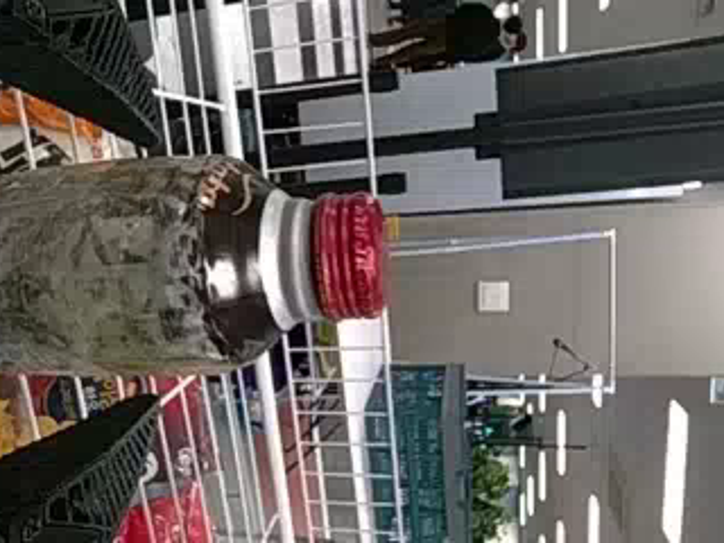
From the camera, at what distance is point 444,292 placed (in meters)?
2.058

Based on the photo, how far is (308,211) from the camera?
14.0cm

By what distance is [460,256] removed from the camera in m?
2.010

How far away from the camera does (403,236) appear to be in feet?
6.754

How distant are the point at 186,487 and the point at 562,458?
6.768 m

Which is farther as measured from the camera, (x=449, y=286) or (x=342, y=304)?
(x=449, y=286)

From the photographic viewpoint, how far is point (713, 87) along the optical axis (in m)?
1.065

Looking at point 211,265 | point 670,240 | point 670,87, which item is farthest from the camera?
point 670,240

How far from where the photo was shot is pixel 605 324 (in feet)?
6.322

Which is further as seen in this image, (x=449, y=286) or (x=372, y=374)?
(x=449, y=286)

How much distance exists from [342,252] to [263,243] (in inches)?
0.83

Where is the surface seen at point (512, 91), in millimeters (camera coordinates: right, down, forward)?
(383, -459, 1247)

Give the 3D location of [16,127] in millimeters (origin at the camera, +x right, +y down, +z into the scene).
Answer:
(-233, -97, 325)

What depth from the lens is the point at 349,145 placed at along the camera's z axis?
49.17 inches

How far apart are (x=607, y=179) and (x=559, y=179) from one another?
11.0 cm

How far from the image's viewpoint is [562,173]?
1227 millimetres

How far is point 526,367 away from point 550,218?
24.59 inches

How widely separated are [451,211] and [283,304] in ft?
6.323

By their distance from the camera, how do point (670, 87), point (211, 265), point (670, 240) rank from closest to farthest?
1. point (211, 265)
2. point (670, 87)
3. point (670, 240)

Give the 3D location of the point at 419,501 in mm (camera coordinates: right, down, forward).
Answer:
(152, 609, 1299)

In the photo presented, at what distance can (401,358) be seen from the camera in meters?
2.180

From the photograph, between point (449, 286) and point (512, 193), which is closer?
point (512, 193)

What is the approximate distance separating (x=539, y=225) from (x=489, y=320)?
43.2 cm
